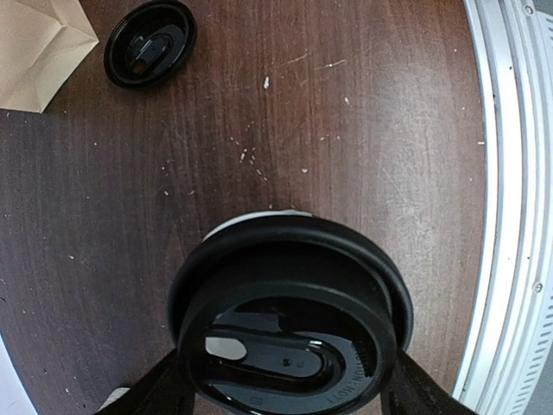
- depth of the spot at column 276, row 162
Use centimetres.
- 22.2cm.
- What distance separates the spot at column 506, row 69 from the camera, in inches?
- 7.2in.
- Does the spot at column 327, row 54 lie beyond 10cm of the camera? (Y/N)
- Y.
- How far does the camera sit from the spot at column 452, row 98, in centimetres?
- 19.7cm.
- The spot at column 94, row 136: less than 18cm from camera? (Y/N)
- N.
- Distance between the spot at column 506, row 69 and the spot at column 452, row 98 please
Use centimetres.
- 7.2cm.
